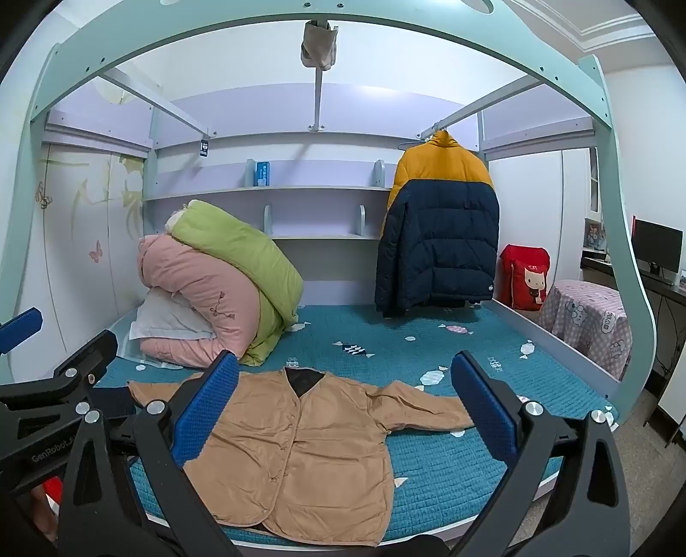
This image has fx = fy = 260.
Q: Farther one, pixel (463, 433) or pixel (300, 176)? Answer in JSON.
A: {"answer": "pixel (300, 176)"}
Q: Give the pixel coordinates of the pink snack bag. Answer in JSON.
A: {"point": null}
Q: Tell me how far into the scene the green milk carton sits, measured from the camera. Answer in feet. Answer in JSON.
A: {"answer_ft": null}
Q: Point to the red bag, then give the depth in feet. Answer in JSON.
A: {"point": [525, 276], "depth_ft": 4.7}
